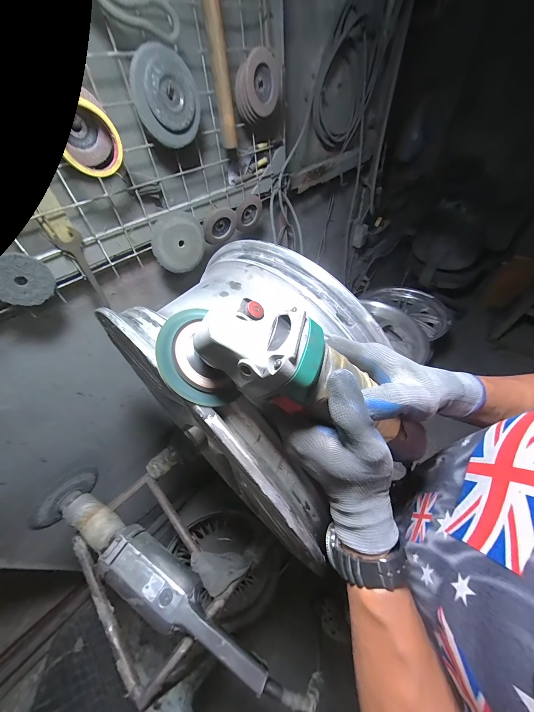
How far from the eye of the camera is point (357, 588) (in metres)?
0.219

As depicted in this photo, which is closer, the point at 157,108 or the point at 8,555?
the point at 157,108

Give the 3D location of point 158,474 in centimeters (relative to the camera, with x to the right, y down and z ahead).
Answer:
(-28.0, 30.5, 64.7)

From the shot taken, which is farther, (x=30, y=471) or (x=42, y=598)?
(x=42, y=598)

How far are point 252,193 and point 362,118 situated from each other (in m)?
0.577

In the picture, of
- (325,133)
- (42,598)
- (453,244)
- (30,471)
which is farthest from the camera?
(453,244)

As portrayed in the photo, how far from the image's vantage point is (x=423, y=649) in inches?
7.95

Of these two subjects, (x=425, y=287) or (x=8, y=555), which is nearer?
(x=8, y=555)

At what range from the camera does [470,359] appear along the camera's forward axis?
5.686ft

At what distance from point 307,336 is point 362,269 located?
1.425m

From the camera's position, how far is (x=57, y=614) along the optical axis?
0.979m

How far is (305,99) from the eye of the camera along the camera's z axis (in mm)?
751

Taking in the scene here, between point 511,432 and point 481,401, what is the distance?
0.053 meters

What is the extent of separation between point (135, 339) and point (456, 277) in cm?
186.8

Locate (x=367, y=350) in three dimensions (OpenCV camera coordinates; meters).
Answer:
(0.097, -0.005, 0.242)

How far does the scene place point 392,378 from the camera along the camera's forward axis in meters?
0.236

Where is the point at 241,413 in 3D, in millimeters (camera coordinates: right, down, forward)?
(-26, 58, 253)

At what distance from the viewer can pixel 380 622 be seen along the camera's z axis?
0.203 m

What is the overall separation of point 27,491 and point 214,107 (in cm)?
99.1

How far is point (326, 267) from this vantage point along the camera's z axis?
4.208ft

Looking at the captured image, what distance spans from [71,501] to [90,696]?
2.818ft

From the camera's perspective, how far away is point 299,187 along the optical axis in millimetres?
807

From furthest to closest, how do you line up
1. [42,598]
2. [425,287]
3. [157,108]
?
[425,287]
[42,598]
[157,108]
